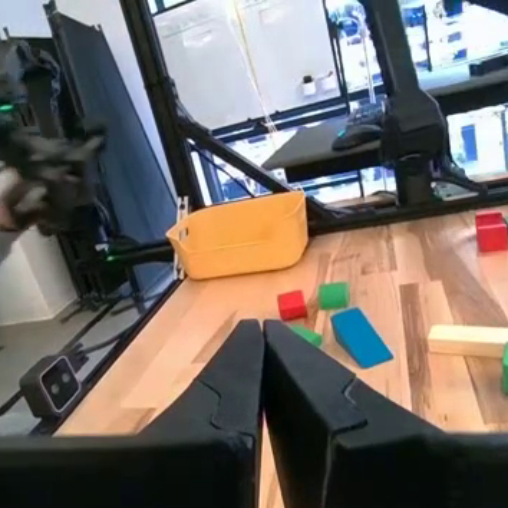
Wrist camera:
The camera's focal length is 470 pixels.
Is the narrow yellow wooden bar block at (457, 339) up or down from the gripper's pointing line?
Move the gripper down.
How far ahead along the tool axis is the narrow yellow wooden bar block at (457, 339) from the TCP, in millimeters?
Roughly 241 millimeters ahead of the tips.
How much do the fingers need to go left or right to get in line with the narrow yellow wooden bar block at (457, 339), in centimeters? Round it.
Looks like 18 centimeters to the right.
